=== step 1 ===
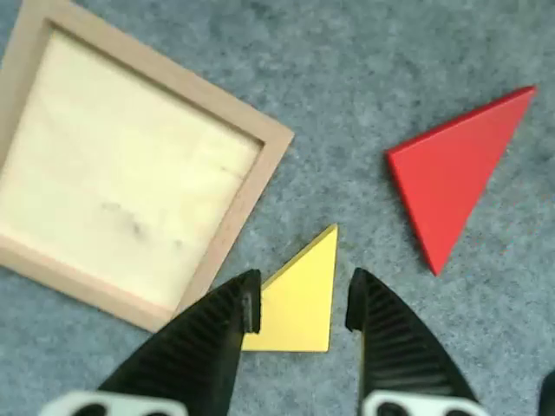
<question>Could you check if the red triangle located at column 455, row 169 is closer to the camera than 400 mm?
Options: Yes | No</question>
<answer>Yes</answer>
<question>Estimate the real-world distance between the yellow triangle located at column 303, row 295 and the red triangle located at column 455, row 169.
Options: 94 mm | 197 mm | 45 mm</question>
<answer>94 mm</answer>
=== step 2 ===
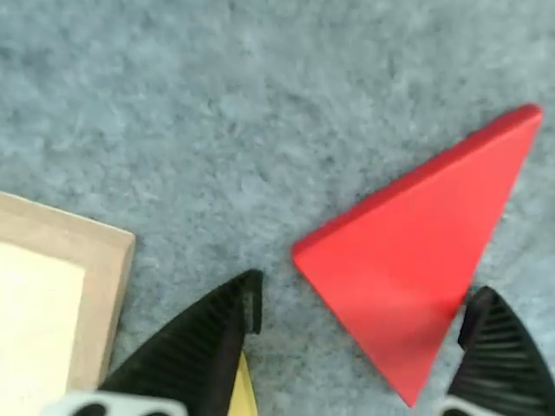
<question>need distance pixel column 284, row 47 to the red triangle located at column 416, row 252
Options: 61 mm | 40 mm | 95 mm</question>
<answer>61 mm</answer>
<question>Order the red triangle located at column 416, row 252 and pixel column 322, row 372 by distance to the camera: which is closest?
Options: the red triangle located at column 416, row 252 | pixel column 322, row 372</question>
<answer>the red triangle located at column 416, row 252</answer>
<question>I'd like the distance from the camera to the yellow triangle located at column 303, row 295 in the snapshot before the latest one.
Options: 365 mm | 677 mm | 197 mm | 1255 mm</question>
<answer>197 mm</answer>
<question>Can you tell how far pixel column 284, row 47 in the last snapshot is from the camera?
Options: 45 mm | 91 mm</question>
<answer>91 mm</answer>
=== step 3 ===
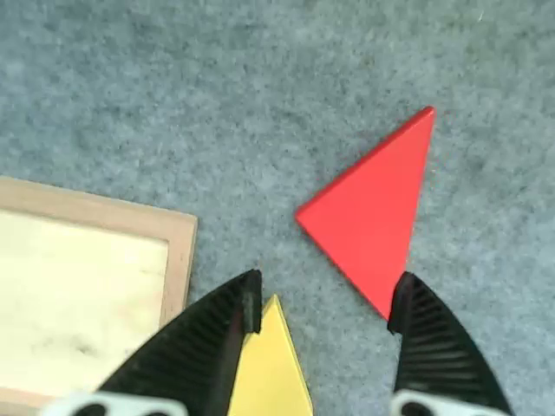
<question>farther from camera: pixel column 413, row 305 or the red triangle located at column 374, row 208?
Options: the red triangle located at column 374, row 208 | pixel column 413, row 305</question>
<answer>the red triangle located at column 374, row 208</answer>
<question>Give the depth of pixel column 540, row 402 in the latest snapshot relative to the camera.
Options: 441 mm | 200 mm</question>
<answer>200 mm</answer>
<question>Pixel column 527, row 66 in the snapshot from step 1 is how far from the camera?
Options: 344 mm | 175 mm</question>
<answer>175 mm</answer>
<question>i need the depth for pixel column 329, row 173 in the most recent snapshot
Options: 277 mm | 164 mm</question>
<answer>164 mm</answer>
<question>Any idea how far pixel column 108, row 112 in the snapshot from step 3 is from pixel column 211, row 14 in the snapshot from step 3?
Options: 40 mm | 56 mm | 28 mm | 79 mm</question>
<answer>56 mm</answer>
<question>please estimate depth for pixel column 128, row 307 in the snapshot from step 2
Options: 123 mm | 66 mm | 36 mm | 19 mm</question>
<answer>123 mm</answer>
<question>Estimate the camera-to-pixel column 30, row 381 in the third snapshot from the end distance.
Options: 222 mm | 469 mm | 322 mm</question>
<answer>222 mm</answer>
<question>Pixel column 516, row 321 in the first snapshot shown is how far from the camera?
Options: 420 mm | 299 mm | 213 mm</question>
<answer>213 mm</answer>
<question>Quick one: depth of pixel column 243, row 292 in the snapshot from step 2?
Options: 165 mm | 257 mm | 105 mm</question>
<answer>105 mm</answer>
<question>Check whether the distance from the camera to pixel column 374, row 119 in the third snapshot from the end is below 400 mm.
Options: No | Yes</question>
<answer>Yes</answer>
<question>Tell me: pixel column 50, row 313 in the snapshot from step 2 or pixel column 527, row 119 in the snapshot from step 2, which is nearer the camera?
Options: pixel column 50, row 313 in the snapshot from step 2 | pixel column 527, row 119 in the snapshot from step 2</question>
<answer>pixel column 527, row 119 in the snapshot from step 2</answer>
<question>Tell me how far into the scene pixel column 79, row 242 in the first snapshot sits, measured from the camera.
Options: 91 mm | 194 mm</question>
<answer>194 mm</answer>
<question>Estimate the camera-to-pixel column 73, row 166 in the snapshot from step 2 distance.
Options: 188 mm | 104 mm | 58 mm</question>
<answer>104 mm</answer>
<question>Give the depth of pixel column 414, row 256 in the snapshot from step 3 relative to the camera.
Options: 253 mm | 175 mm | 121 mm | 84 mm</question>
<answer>175 mm</answer>
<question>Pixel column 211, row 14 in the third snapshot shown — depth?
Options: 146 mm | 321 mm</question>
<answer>146 mm</answer>
